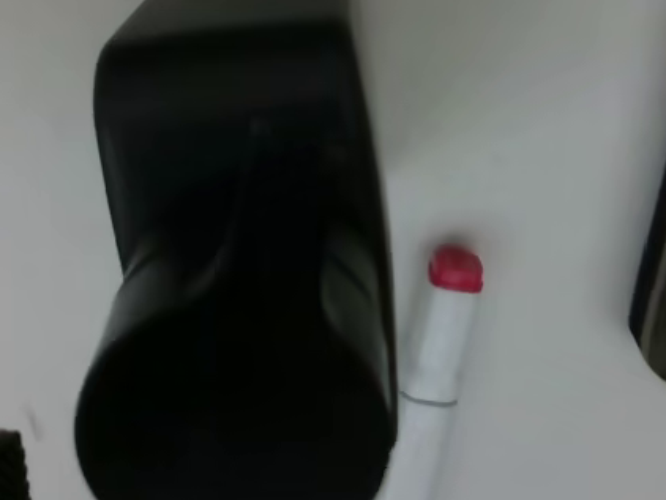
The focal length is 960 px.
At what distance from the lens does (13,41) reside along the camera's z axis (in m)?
0.204

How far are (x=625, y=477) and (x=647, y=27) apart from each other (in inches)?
4.69

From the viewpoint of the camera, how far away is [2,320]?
0.775 feet

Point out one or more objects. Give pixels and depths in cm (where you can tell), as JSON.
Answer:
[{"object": "bottle", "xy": [237, 308]}, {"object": "white red-tipped marker", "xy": [447, 308], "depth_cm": 22.8}]

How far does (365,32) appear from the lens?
201mm

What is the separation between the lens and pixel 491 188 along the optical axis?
218mm

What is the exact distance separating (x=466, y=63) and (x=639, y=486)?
125 millimetres

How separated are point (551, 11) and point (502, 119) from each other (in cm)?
2.5

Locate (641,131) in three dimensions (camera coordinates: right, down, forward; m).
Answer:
(0.067, -0.026, 0.211)

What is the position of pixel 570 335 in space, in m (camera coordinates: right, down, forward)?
(0.057, 0.021, 0.235)

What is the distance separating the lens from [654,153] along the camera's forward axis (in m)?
0.214

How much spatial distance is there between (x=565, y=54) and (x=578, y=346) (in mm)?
74

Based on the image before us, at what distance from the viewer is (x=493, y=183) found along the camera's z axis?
0.217m

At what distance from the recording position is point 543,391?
243 mm

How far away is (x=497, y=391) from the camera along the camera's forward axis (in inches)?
9.59
